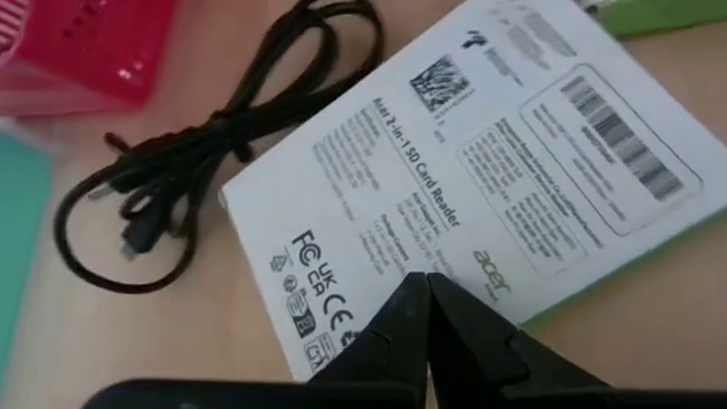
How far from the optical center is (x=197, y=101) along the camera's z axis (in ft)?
0.62

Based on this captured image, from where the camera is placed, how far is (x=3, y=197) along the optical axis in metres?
0.21

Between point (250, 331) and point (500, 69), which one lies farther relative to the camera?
point (250, 331)

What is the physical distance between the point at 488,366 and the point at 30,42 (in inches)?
7.43

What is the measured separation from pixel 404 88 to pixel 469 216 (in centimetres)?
4.5

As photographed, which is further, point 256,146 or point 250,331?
point 256,146

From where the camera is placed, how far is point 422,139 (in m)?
0.12

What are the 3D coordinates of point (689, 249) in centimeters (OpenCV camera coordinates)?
(7.8, 1.1, 10.2)

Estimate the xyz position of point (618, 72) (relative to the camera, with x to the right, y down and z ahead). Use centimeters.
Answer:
(6.3, -3.3, 10.8)

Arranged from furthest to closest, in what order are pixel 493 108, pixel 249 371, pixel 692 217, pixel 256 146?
pixel 256 146 → pixel 249 371 → pixel 493 108 → pixel 692 217

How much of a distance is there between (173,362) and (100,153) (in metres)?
0.11

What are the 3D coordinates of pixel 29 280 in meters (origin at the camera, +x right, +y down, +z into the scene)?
(-0.155, 0.035, 0.203)

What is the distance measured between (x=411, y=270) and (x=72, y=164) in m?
0.19

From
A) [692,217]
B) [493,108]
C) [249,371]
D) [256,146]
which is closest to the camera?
[692,217]

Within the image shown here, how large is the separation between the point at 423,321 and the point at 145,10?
204 mm

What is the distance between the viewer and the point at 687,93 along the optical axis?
11.2 cm

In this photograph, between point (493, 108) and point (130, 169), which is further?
point (130, 169)

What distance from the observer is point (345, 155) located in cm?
13.4

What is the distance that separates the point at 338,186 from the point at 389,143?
2.0 centimetres

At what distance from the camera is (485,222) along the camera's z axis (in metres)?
0.11

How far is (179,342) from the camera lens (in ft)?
0.52

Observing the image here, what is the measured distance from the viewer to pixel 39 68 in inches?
6.52

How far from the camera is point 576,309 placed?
10.9 centimetres
